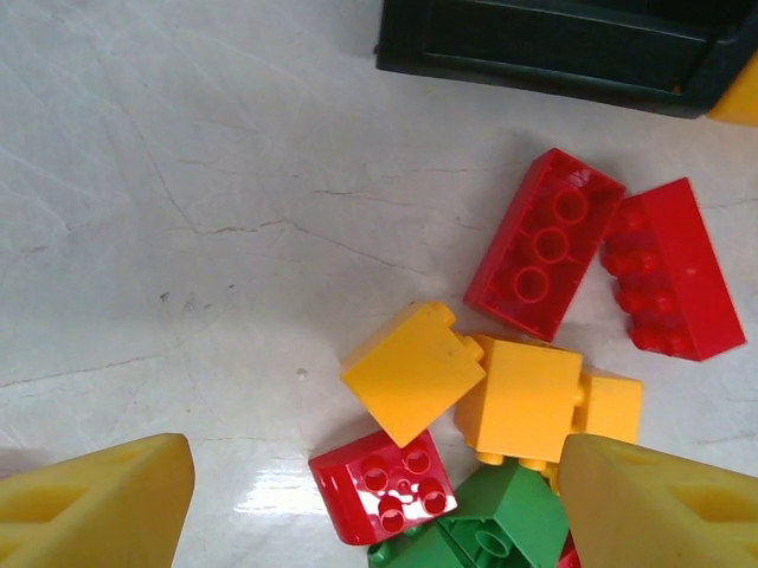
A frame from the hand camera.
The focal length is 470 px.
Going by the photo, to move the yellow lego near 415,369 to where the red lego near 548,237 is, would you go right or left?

right

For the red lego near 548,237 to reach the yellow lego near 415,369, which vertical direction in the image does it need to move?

down

